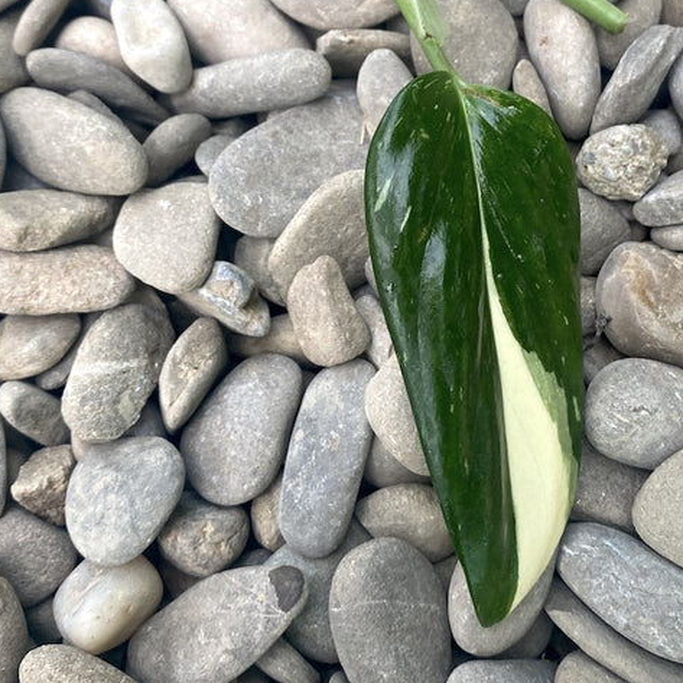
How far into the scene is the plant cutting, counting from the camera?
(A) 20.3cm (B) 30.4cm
B
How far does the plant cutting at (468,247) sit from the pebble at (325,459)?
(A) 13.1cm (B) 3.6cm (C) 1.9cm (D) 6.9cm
D
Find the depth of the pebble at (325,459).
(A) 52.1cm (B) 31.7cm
B
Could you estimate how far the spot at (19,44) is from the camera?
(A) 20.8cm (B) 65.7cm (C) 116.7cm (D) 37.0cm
D
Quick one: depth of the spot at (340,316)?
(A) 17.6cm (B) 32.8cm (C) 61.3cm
B
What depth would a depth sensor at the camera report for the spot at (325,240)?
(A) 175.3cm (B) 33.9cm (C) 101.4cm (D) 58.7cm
B
